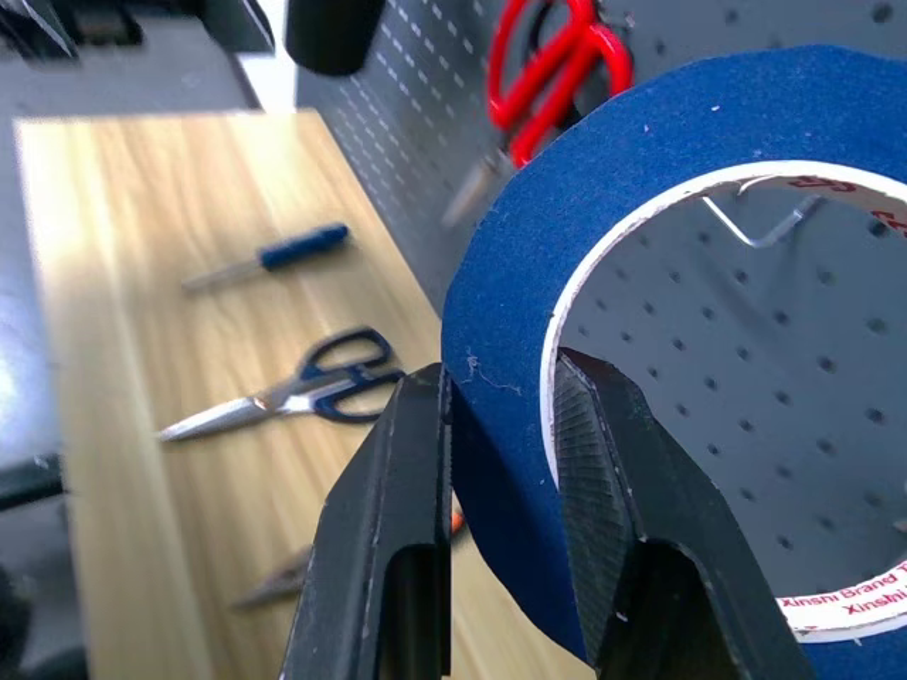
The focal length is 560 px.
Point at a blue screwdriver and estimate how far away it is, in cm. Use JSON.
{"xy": [275, 255], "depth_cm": 48.7}
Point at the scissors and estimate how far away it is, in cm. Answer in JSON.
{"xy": [316, 388], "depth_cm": 41.7}
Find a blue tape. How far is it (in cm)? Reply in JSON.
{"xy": [826, 105], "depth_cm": 9.6}
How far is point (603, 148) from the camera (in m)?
0.100
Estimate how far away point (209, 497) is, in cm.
35.4
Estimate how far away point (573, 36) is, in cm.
26.4
